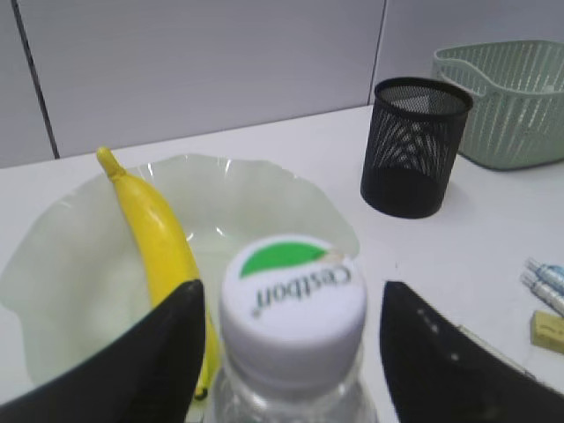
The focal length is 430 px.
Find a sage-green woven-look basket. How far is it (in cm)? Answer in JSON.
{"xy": [514, 78], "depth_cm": 57.5}
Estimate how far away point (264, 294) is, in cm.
9.0
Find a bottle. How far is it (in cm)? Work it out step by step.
Pixel: (293, 303)
Edge pixels: (221, 329), (362, 329)
Apparent size = 362 − 221 = 141 px
Real size ≈ 2.8 cm
Depth = focal length × real size ÷ apparent size = 430 × 2.8 ÷ 141 = 8.5 cm
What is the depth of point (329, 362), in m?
0.08
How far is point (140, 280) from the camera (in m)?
0.31
